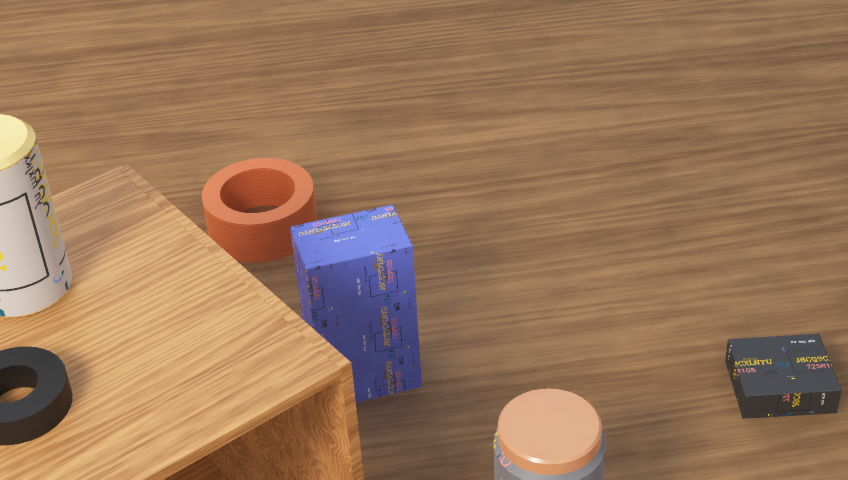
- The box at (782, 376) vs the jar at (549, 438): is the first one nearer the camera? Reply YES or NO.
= NO
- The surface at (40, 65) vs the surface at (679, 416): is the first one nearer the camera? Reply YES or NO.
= NO
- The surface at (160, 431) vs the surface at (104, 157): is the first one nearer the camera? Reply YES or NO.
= YES
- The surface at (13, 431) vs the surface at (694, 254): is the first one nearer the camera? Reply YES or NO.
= YES
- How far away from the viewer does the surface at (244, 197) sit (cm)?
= 144.8
